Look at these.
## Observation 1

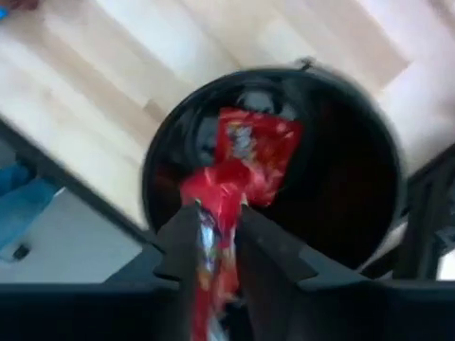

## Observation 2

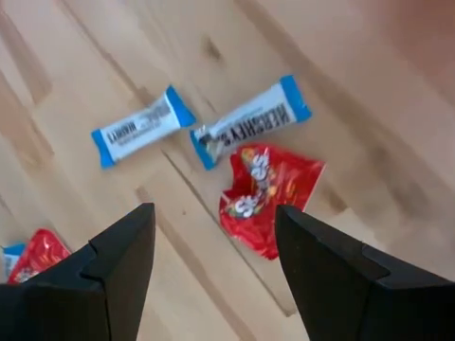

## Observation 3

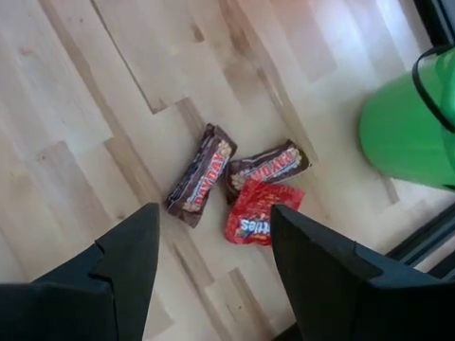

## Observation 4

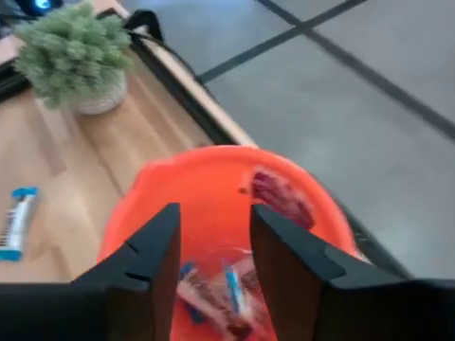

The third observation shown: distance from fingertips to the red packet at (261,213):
9 inches
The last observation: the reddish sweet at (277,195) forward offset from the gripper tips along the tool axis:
5 inches
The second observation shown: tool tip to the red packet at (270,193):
5 inches
